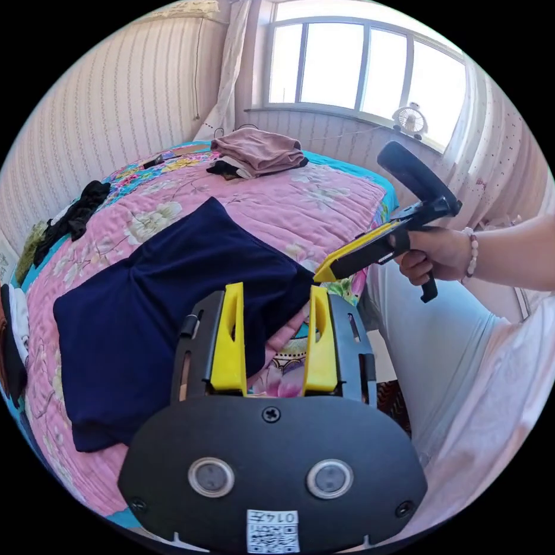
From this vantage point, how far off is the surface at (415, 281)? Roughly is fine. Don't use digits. One hundred sixty-nine millimetres.
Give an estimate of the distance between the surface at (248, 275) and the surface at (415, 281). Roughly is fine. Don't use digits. Two hundred thirty millimetres.
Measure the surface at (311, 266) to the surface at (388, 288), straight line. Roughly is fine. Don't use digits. One hundred ninety-two millimetres.
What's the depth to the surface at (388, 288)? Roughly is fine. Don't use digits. Three hundred twenty-three millimetres.
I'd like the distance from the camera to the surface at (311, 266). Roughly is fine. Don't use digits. Two hundred ninety-six millimetres.
